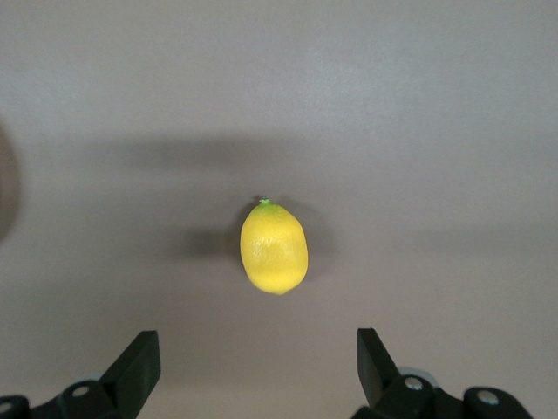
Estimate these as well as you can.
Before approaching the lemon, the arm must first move 6 millimetres right and 8 millimetres up.
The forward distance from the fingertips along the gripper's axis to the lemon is 141 millimetres.
